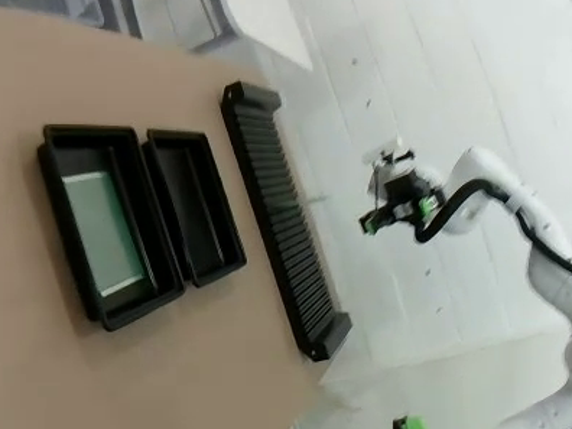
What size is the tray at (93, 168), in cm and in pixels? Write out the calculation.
Physical size ≈ 18.7 cm
Edge pixels: (80, 126), (139, 316)
Size in pixels = √((139 − 80)² + (316 − 126)²) = 199 px
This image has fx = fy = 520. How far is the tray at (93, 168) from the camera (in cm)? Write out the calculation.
Distance from the camera = focal length × physical size ÷ size in pixels = 520 × 18.7 ÷ 199 = 48.9 cm
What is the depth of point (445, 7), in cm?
172.8
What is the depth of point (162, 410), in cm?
50.5
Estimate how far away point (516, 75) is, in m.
1.68
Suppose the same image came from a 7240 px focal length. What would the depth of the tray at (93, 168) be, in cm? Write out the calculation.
Distance from the camera = focal length × physical size ÷ size in pixels = 7240 × 18.7 ÷ 199 = 680.3 cm
